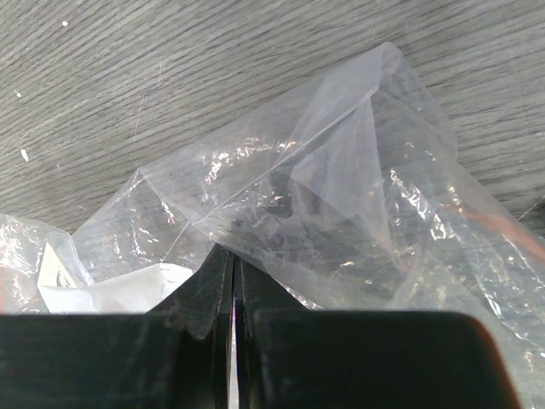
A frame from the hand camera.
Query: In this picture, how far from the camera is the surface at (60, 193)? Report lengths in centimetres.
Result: 17.5 cm or so.
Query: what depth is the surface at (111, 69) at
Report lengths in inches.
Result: I'd say 5.4 in.
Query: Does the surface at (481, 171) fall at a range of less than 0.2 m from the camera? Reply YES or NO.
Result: YES
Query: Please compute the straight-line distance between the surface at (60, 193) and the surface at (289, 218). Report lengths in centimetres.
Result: About 11.6 cm apart.
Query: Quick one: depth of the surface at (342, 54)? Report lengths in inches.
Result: About 4.3 in.
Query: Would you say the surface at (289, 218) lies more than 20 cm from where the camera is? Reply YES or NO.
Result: NO
